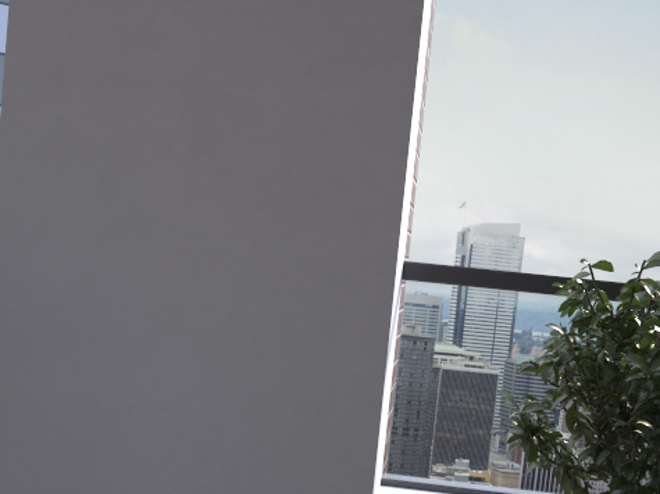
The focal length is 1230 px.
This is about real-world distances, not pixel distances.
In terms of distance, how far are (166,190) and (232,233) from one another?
193mm

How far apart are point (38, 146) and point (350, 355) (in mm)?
917

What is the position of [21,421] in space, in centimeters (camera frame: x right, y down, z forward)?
(-76, 43, 302)

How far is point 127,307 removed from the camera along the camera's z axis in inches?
118

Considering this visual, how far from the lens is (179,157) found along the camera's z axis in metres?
2.99

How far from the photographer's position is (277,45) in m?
2.97

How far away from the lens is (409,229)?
3.42 meters

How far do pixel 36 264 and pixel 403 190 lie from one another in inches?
36.0

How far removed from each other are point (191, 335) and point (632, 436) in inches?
42.5

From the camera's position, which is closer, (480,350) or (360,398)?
(360,398)

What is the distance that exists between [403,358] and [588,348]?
0.72 m

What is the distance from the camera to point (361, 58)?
9.67 ft

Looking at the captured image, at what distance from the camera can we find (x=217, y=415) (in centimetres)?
297

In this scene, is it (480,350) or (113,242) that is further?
(480,350)

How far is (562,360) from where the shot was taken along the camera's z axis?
8.60 ft

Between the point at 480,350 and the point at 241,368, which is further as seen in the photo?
the point at 480,350

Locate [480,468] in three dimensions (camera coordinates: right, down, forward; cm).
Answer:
(40, 59, 324)

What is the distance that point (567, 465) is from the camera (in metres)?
2.73

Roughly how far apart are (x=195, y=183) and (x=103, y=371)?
51 cm

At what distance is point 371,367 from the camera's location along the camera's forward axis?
2931 mm

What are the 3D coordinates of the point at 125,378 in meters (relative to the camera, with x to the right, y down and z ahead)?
(-0.50, 0.32, 2.99)
